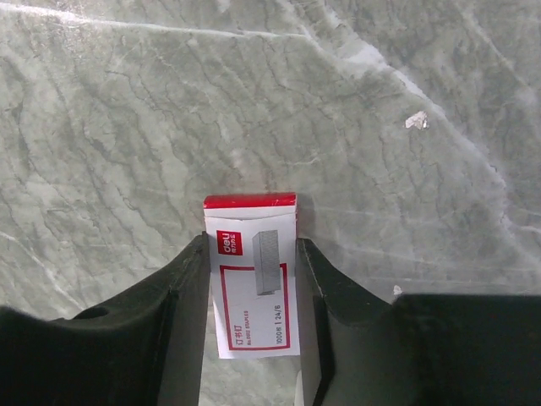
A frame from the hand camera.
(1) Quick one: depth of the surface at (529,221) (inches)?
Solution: 6.2 inches
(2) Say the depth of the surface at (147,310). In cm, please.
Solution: 7.3 centimeters
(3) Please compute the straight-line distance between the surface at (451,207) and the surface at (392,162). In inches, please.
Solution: 1.3 inches
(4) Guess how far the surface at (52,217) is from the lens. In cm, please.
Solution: 15.7 centimeters
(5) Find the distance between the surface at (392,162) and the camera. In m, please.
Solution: 0.149 meters
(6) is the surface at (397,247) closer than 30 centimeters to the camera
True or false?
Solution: True
